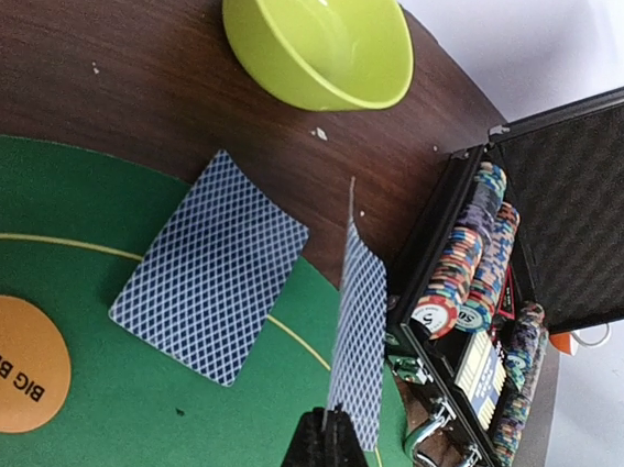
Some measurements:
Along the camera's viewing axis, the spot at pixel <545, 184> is 31 cm out.
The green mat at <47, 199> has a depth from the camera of 11 cm.
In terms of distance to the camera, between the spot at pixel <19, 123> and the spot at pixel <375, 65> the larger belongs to the spot at pixel <375, 65>.
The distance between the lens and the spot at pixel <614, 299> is 35 cm.
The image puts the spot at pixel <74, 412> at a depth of 11 cm.
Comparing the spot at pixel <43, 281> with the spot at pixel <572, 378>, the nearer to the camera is the spot at pixel <43, 281>.
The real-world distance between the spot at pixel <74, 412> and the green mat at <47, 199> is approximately 8 cm.
